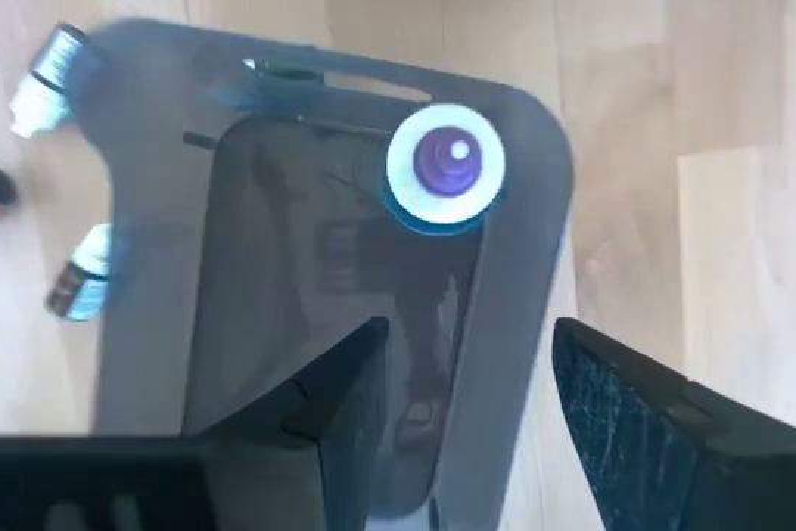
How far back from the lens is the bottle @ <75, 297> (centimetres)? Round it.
19cm.
